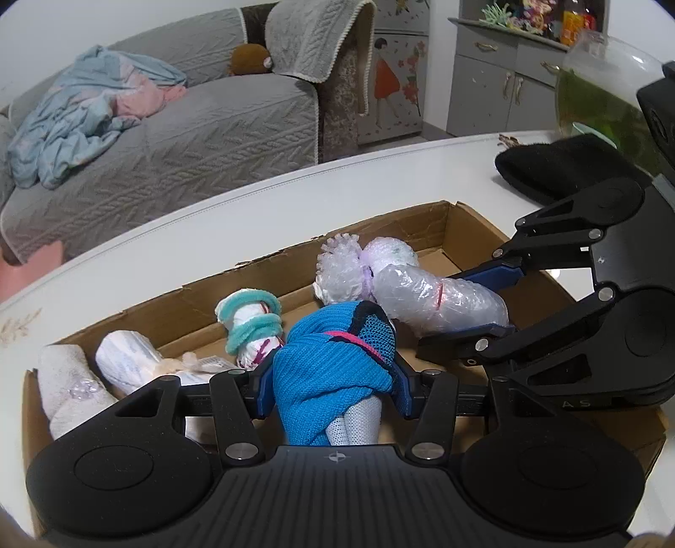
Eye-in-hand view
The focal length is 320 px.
[INFO] grey cabinet (x, y): (497,84)
[INFO] the table at (295,197) distance from lens: 31.2 centimeters
